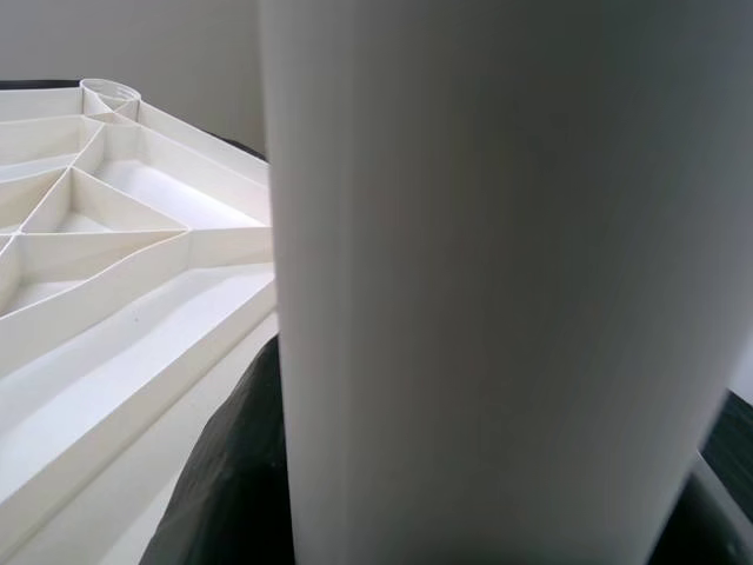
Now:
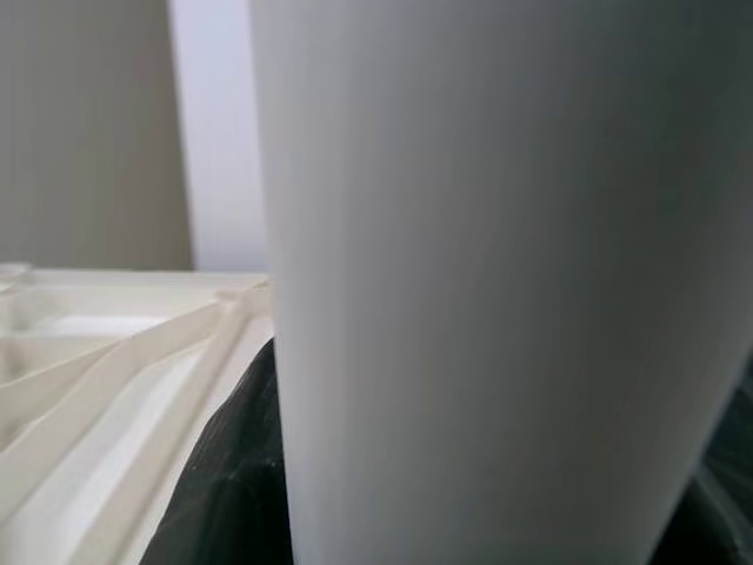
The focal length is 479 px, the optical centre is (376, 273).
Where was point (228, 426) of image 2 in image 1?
on the gripper
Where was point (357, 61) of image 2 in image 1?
out of view
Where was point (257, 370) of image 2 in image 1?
on the gripper
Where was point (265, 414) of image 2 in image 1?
on the gripper
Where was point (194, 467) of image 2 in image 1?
on the gripper
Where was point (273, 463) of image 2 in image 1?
on the gripper
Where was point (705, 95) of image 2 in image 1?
out of view
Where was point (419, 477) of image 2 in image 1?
out of view
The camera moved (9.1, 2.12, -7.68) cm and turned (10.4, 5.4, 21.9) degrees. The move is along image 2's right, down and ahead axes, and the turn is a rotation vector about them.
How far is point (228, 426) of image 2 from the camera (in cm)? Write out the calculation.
Match in image 1: it moves with the camera, so can't triangulate
Depth by eye ≈ 6.3 cm
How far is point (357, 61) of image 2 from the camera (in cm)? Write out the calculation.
Match in image 1: out of view, so can't triangulate
Depth by eye ≈ 4.2 cm
